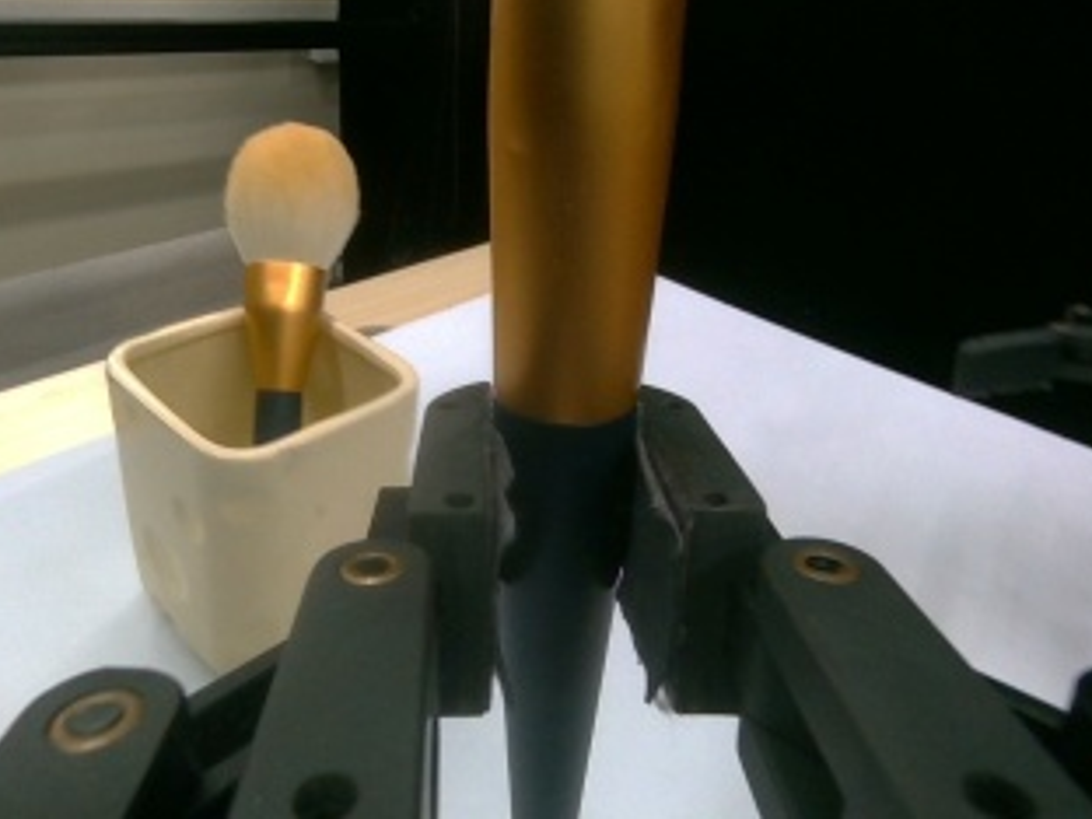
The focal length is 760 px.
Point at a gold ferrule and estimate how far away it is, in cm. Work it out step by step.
Pixel: (285, 285)
Edges: (287, 264), (287, 390)
Apparent span = 390 - 264 = 126 px
Actual span: about 4.4 cm
Depth = focal length * actual span / apparent span = 760 * 4.4 / 126 = 26.5 cm
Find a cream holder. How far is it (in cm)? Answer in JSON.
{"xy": [243, 509], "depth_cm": 22.0}
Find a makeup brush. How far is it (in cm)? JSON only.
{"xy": [295, 180], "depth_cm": 25.8}
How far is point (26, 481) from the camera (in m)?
0.34
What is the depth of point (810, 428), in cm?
47.6
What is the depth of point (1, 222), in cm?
131.8
